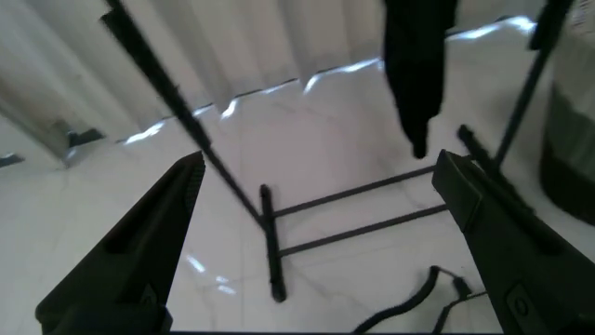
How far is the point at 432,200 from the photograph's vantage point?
0.930m

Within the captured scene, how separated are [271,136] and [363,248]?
2.028 feet

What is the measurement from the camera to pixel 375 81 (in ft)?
4.354

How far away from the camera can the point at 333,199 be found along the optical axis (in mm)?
1014

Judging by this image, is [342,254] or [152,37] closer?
[342,254]

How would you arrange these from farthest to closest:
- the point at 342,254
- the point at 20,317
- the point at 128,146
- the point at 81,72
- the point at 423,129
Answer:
1. the point at 128,146
2. the point at 81,72
3. the point at 20,317
4. the point at 342,254
5. the point at 423,129

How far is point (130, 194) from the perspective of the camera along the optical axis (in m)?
1.277

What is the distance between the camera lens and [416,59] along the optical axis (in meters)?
0.505

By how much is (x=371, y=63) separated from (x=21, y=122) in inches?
62.86

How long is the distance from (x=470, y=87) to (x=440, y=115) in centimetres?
19.6

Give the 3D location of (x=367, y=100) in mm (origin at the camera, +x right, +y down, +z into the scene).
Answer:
(308, -294, 1268)

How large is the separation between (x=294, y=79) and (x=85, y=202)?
1091 mm

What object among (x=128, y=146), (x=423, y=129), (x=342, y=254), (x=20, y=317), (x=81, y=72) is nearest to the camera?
(x=423, y=129)

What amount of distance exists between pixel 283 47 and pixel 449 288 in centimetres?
110.0

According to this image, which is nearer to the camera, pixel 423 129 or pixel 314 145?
pixel 423 129

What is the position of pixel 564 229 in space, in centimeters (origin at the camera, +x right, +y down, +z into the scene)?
(71.7, 15.4, 79.1)

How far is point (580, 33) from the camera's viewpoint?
23.13 inches

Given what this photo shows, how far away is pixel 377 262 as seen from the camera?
86.0 centimetres

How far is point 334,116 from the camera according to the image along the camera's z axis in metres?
1.262

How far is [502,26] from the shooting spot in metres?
1.326

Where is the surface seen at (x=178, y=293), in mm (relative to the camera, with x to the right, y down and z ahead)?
(-369, 389, 955)

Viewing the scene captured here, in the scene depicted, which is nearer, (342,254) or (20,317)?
(342,254)

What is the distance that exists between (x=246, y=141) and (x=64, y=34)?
79.0 centimetres
